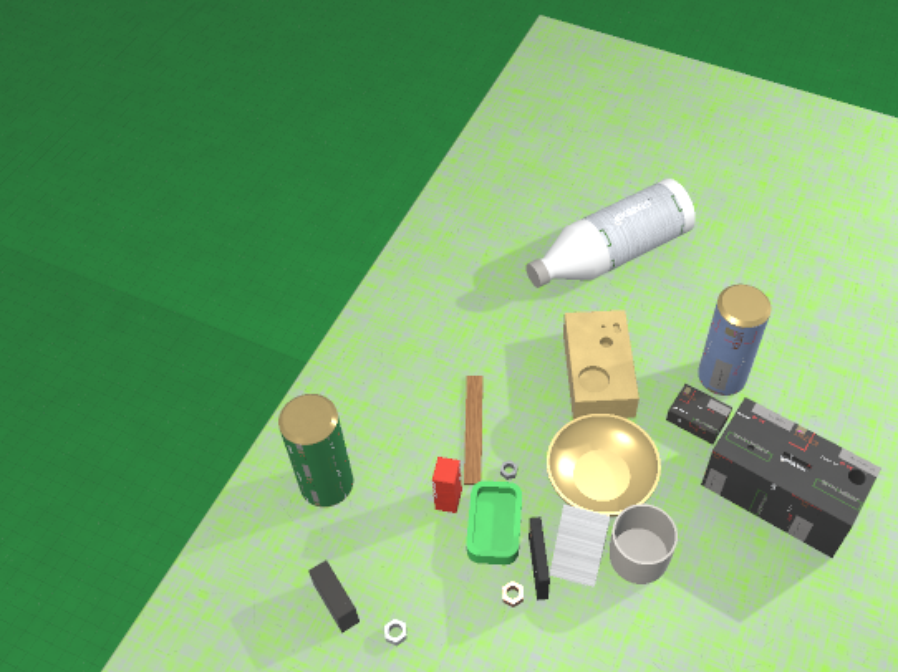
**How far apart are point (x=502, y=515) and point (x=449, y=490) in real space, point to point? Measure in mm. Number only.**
66

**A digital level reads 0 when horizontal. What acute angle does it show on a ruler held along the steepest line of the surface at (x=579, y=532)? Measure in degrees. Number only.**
55

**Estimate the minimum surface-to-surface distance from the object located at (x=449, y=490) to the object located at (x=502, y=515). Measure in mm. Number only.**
11

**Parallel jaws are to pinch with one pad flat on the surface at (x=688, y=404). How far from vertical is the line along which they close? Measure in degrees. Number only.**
0

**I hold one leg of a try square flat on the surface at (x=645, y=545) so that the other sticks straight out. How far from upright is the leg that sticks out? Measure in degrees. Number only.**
0

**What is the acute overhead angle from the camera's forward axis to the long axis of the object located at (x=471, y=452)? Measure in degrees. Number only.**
5

